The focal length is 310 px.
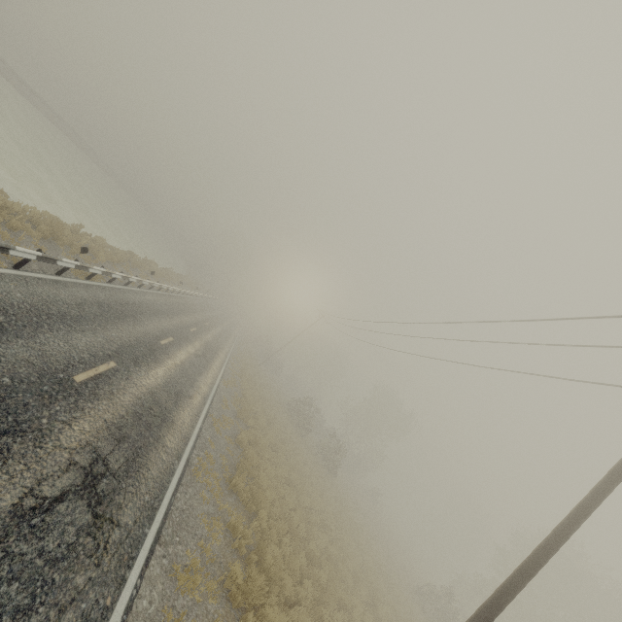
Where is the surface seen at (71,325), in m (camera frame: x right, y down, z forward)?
(-7.09, 0.42, 9.20)

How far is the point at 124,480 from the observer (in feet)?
22.1

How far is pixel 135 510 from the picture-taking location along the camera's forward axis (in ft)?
21.2

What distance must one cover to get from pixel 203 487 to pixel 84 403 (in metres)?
4.59

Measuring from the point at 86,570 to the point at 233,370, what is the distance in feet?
73.1

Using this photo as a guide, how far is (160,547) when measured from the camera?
21.5 feet

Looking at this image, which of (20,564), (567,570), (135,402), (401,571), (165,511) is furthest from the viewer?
(567,570)

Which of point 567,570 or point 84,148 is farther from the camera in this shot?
point 84,148

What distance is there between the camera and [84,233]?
1786 centimetres

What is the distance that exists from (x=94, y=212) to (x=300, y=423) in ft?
88.5

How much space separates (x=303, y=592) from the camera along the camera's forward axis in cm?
1002

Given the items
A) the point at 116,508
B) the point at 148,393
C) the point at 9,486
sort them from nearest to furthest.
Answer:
1. the point at 9,486
2. the point at 116,508
3. the point at 148,393

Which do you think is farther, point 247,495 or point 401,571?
point 401,571

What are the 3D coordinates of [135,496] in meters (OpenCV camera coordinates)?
(-3.79, 4.00, 6.71)

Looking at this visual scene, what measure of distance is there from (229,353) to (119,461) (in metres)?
23.8

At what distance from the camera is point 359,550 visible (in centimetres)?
2027

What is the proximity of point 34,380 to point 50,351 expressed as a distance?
1.31m

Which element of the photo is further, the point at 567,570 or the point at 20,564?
the point at 567,570

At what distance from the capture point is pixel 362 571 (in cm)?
1784

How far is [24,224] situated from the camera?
1144cm
